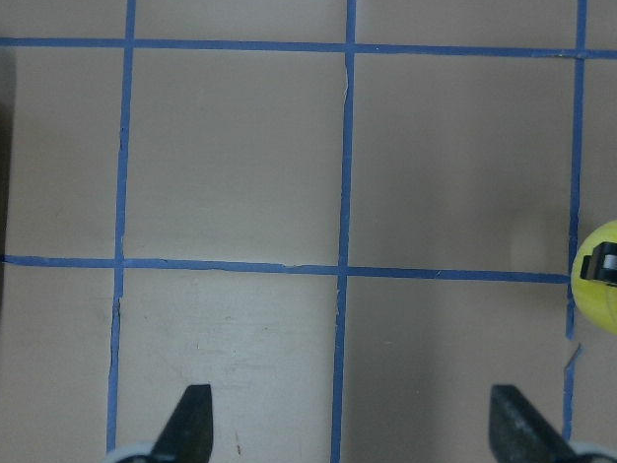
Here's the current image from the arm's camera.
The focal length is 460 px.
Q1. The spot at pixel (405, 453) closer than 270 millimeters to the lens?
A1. No

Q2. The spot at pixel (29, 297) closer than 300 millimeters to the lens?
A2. No

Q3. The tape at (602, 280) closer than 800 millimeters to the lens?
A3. Yes

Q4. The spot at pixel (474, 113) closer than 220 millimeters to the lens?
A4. No

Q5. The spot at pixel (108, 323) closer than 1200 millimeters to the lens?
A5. Yes

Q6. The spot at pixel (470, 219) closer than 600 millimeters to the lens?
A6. Yes

